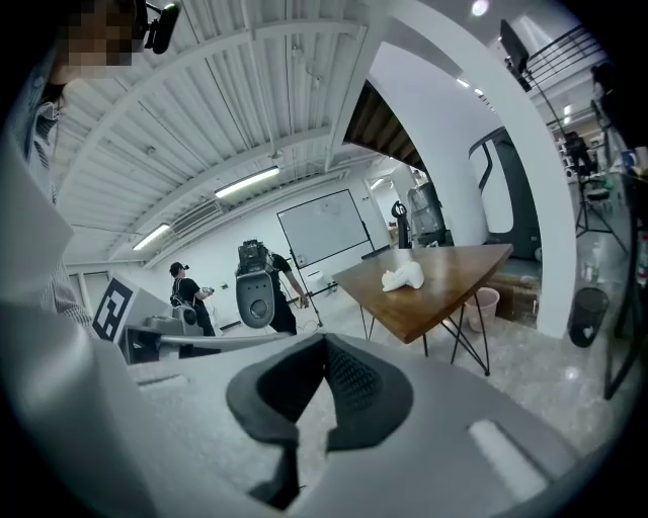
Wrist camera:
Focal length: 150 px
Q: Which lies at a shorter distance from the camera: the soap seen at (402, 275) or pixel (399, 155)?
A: the soap seen at (402, 275)
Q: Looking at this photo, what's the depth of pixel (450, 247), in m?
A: 0.68 metres
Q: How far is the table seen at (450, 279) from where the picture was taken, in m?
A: 0.41 metres
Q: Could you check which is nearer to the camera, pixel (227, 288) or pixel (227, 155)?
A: pixel (227, 155)
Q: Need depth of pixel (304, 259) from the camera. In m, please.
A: 2.19 metres
